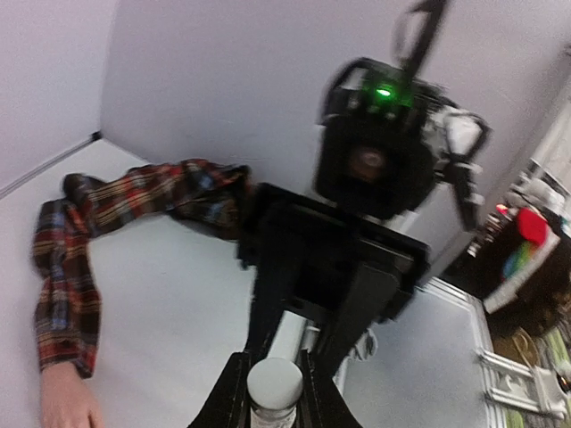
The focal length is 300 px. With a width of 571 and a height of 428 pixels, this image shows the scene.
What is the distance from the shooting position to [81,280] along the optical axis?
43.7cm

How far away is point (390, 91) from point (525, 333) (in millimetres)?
2198

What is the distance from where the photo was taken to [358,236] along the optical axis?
0.472ft

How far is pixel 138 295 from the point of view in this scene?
0.479 meters

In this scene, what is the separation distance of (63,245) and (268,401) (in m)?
0.536

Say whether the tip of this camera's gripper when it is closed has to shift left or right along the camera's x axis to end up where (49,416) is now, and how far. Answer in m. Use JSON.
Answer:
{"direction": "left", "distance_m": 0.293}

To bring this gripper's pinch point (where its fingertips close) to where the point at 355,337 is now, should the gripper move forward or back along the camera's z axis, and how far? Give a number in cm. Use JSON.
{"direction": "forward", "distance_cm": 2.0}

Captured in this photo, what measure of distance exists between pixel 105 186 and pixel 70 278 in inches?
7.48

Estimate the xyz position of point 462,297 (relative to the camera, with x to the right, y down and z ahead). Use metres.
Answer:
(0.580, 0.280, 0.802)

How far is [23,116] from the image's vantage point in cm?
50.0

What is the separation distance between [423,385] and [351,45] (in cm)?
72.2

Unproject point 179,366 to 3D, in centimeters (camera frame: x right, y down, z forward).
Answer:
(-15.2, 24.8, 41.3)

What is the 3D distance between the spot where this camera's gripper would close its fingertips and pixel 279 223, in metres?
0.066

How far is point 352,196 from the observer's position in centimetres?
10.7

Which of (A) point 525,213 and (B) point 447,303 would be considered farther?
(A) point 525,213

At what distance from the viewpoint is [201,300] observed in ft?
1.722

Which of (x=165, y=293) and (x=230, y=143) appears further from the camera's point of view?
(x=230, y=143)

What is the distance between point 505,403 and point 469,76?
774 mm

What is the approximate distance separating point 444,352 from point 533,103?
0.617 m

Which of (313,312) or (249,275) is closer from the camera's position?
(313,312)

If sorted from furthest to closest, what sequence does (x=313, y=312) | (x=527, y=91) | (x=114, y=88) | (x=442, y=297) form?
(x=442, y=297) → (x=114, y=88) → (x=527, y=91) → (x=313, y=312)

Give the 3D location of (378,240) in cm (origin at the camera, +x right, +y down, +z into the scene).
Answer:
(5.1, 1.6, 14.6)

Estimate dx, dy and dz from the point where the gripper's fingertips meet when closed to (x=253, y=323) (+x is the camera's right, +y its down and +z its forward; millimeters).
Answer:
(-10, -5, 23)

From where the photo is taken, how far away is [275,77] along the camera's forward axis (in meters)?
0.615

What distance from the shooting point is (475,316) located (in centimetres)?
75.0

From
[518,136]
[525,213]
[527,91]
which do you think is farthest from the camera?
[525,213]

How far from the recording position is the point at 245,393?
6.8 cm
